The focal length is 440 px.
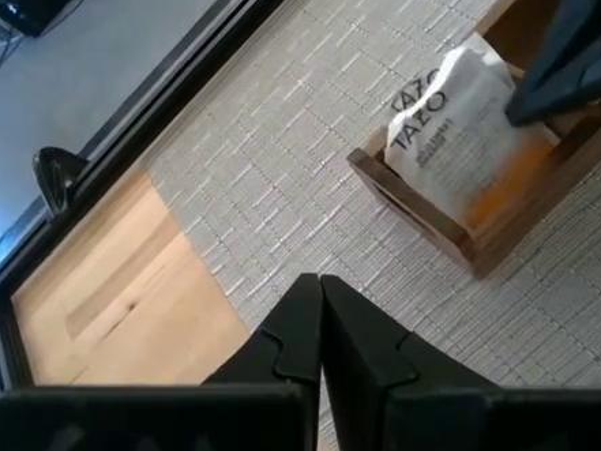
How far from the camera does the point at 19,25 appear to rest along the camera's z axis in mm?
2274

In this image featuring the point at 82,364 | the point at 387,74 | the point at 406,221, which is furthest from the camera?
the point at 82,364

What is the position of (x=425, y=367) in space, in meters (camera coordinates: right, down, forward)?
(0.018, 0.020, 0.064)

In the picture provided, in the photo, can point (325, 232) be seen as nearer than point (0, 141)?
Yes

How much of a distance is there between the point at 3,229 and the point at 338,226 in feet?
7.225

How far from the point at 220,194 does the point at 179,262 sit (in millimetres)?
59

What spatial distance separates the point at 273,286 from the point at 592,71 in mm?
198

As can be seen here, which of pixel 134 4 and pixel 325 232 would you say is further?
pixel 134 4

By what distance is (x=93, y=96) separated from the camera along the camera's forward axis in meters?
1.954

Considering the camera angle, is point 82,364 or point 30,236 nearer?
point 82,364

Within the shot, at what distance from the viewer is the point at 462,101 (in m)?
0.189

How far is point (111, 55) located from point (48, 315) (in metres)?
1.941

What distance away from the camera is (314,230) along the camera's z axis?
0.284m

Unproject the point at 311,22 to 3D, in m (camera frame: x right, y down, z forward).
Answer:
(0.008, -0.156, 0.338)

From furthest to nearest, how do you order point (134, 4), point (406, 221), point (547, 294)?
point (134, 4) → point (406, 221) → point (547, 294)

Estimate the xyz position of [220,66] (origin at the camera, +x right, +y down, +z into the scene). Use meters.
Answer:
(-0.068, -0.134, 0.366)

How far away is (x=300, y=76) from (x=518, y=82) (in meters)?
0.170

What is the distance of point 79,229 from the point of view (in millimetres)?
389

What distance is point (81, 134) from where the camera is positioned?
1.914 metres

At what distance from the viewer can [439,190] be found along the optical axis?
0.638 ft

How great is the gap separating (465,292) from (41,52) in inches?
106.38

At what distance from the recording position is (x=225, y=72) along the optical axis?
0.364 meters

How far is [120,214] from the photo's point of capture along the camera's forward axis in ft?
1.214
